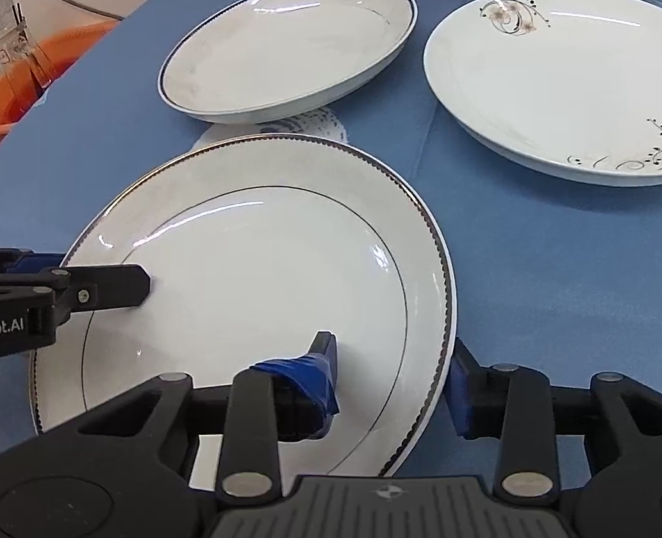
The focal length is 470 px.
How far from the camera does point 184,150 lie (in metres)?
0.282

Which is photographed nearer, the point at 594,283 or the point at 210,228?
the point at 594,283

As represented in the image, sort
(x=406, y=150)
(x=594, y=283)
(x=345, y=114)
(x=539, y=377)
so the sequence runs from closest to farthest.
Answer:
(x=539, y=377) → (x=594, y=283) → (x=406, y=150) → (x=345, y=114)

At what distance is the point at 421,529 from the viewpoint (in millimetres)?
51

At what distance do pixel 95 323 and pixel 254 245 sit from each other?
0.076 metres

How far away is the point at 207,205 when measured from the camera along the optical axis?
0.657 feet

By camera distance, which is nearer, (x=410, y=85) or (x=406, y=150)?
(x=406, y=150)

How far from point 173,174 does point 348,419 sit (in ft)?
0.419

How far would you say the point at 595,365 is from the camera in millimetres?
150

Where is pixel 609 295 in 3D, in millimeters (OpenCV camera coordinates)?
(107, 12, 162)

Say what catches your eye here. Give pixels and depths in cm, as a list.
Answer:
- gold-rimmed white plate (263, 285): 18.0 cm

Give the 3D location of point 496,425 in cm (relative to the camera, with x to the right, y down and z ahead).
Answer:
(3.3, 3.3, 9.1)

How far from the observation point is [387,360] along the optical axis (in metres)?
0.146

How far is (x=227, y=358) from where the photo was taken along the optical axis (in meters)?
0.169

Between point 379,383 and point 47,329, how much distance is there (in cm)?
11.0

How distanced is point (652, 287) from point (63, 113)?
46.2 cm

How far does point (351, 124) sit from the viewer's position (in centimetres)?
25.7

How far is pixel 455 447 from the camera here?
142 millimetres
